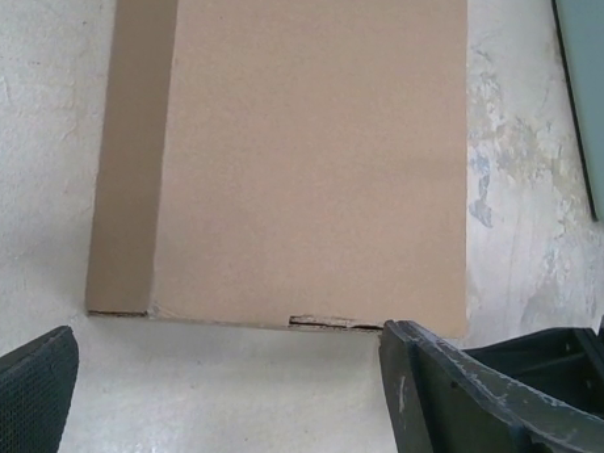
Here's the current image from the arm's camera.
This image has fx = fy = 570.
Query: Gripper needs to go left or right to reach the cardboard at (280,219)?
Result: right
Query: Determine if the end effector, advanced 100 millimeters along its pointing direction, would still be short of the cardboard at (280,219). Answer yes or no.
Result: no
